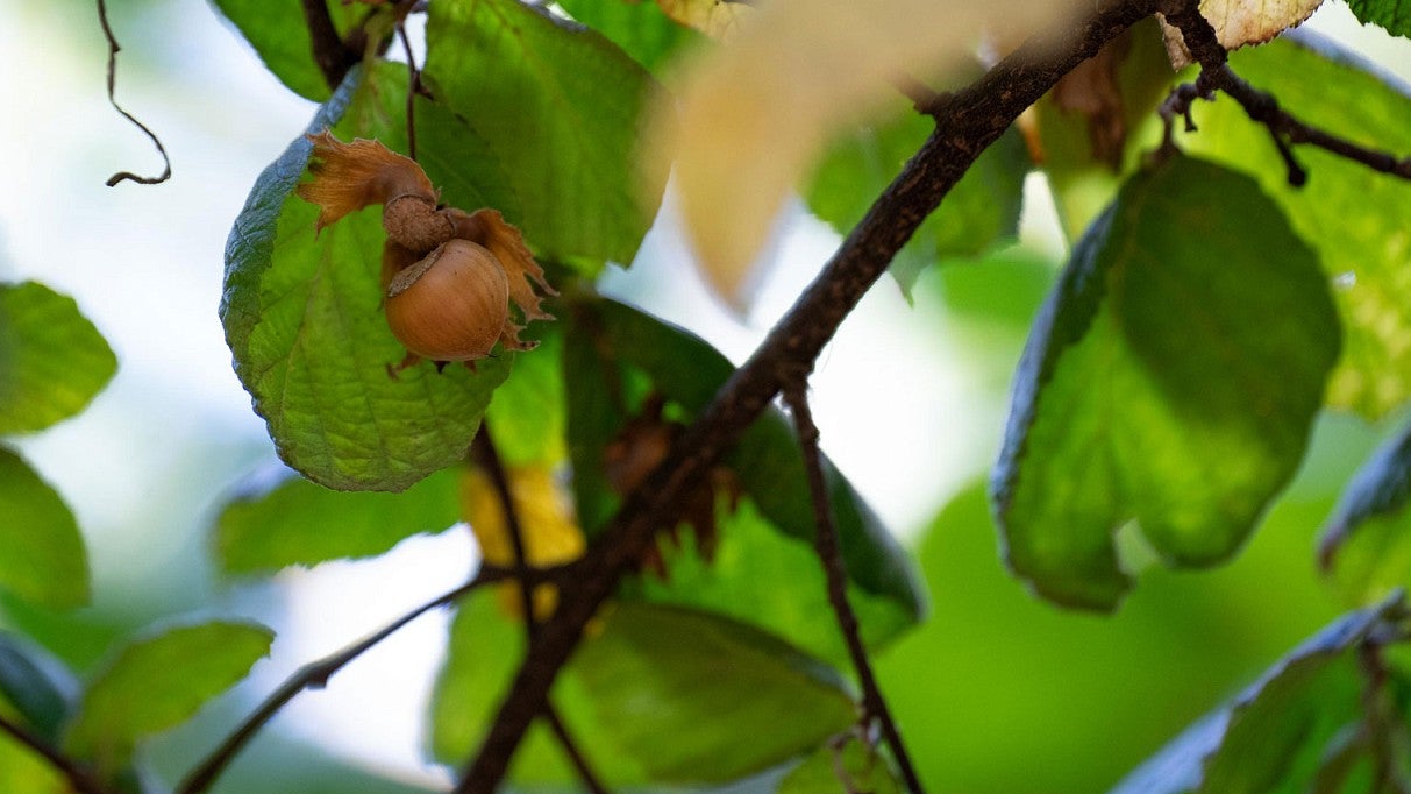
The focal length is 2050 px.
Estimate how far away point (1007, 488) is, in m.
0.367
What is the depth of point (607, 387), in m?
0.402
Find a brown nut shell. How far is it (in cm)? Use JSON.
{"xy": [449, 304], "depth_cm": 27.3}
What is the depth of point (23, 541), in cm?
40.6
